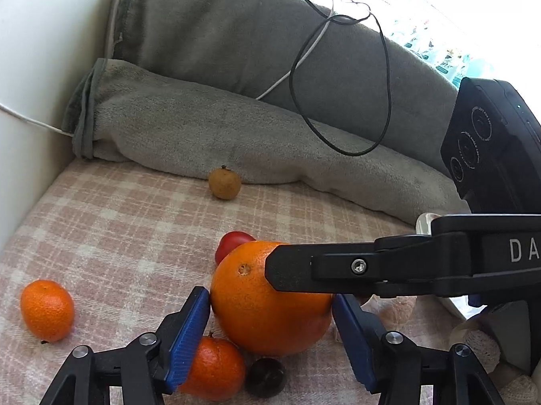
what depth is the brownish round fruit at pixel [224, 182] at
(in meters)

0.205 meters

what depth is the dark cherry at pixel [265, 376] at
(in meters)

0.113 meters

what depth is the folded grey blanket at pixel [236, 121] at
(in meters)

0.224 meters

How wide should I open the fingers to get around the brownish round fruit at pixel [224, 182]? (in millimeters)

31 millimeters

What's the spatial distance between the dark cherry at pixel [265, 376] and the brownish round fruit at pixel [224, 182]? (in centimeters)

15.4 centimeters

